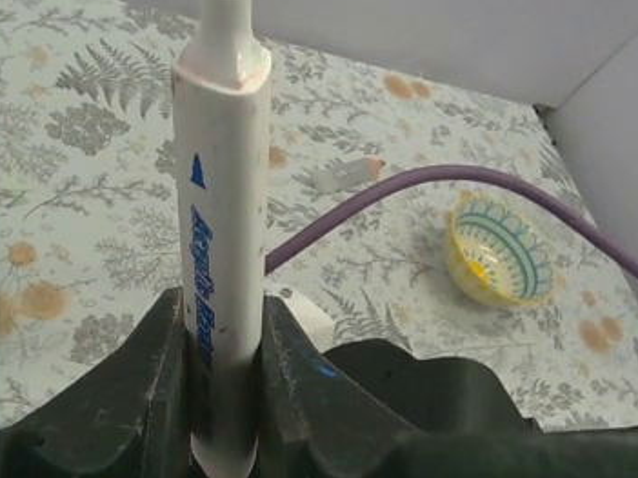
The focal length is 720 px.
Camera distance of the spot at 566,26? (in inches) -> 36.5
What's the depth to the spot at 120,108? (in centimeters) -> 61.4
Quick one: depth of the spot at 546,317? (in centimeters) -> 76.2
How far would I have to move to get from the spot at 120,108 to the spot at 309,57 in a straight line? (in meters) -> 0.273
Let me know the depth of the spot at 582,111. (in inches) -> 40.2
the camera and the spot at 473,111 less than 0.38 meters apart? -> Nope
